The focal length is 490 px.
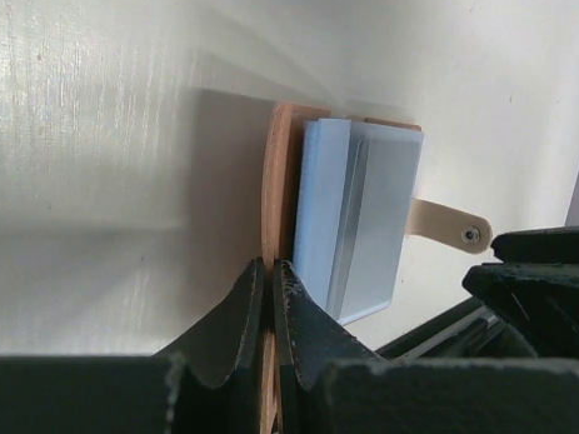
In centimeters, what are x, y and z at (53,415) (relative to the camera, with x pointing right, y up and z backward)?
(-1.5, -1.3, -3.1)

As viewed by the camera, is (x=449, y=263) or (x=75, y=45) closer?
(x=75, y=45)

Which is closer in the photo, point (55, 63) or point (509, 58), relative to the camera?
point (55, 63)

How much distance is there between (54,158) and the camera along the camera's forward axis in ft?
0.376

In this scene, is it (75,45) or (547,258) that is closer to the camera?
(75,45)

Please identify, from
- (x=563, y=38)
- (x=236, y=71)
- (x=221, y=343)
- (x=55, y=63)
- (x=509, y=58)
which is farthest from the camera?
(x=563, y=38)

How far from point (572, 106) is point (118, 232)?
1.796 ft

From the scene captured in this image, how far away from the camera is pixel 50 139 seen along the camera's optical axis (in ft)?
0.370

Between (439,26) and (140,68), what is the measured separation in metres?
0.178

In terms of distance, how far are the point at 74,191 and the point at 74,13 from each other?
42 mm

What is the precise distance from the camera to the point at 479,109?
1.054 ft

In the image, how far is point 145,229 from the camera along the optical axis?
14.1 centimetres

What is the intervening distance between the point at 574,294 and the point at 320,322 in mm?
128

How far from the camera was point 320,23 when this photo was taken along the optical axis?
0.178 metres

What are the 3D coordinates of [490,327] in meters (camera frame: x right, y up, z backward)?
(0.181, -0.099, -0.445)

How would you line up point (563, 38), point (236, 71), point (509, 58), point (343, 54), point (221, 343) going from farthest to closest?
1. point (563, 38)
2. point (509, 58)
3. point (343, 54)
4. point (236, 71)
5. point (221, 343)

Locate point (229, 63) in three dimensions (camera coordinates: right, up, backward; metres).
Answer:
(-0.018, 0.047, -0.149)

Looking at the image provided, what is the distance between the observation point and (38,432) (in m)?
0.030

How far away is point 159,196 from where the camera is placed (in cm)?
14.2

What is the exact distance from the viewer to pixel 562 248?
0.718 feet

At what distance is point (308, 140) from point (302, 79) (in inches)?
1.82

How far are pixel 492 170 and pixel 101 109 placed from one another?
0.321 metres

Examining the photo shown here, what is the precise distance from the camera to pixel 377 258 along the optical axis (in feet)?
0.804
